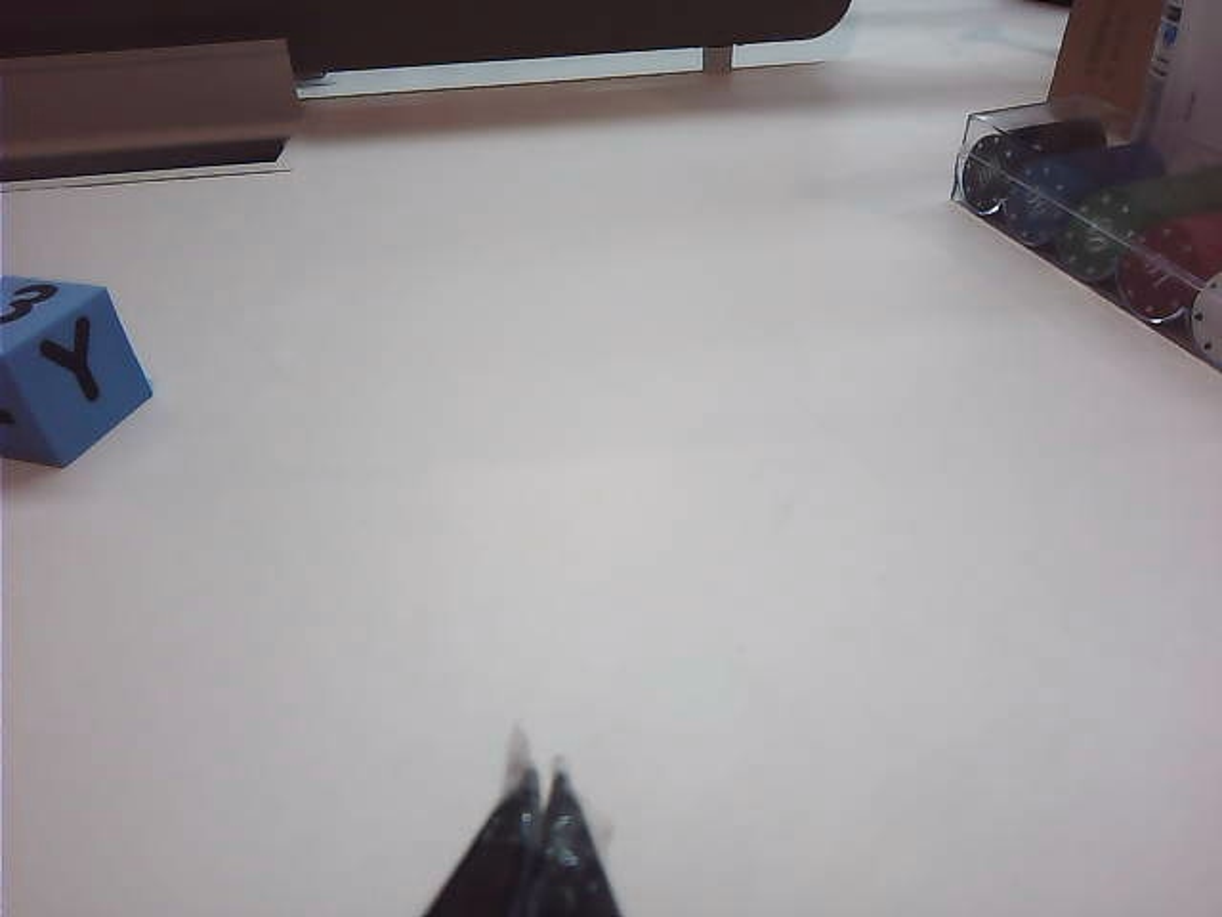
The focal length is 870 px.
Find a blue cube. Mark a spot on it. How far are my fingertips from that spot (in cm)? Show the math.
Where the fingertips would meet: at (540, 793), depth ≈ 9.6 cm
Blue cube: at (73, 381), depth ≈ 33.2 cm
Ahead = object depth - fingertip depth = 33.2 - 9.6 = 23.6 cm
Right of the fingertips ≈ -20.0 cm
Down from the fingertips ≈ -6.6 cm
Total distance = √(ahead² + right² + down²) = √(23.6² + (-20.0)² + (-6.6)²) = 31.6 cm
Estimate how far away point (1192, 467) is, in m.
0.310
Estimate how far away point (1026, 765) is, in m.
0.222
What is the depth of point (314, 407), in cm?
35.9
